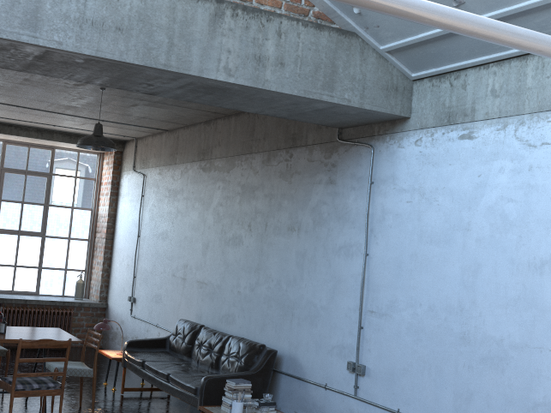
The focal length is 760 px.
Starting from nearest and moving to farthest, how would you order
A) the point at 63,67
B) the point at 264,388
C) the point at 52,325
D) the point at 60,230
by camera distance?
the point at 63,67
the point at 264,388
the point at 52,325
the point at 60,230

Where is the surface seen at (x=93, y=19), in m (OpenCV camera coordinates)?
(-1.36, -1.40, 5.57)

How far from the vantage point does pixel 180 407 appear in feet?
32.0

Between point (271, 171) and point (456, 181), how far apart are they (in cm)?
317

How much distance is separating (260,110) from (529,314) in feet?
10.0

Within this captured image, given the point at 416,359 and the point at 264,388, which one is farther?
the point at 264,388

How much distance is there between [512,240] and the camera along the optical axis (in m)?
5.92

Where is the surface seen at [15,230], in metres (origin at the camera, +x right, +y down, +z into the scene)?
(-4.88, 0.46, 14.05)

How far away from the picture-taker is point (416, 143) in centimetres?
697

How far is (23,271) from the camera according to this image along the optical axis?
1414 centimetres

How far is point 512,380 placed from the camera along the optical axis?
580cm

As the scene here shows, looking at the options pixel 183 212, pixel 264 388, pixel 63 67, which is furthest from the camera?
pixel 183 212

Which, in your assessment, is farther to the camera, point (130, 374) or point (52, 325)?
point (52, 325)

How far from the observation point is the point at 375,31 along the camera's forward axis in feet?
21.8

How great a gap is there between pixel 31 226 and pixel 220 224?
18.1ft

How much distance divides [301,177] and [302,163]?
6.5 inches

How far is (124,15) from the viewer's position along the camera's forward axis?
5693 mm

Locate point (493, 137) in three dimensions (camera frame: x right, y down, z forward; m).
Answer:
(1.73, -0.55, 6.18)

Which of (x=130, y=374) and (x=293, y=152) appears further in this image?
(x=130, y=374)

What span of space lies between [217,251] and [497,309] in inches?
196

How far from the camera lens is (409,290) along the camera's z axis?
22.5ft

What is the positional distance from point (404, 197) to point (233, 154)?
3.63 m

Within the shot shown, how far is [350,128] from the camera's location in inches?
310
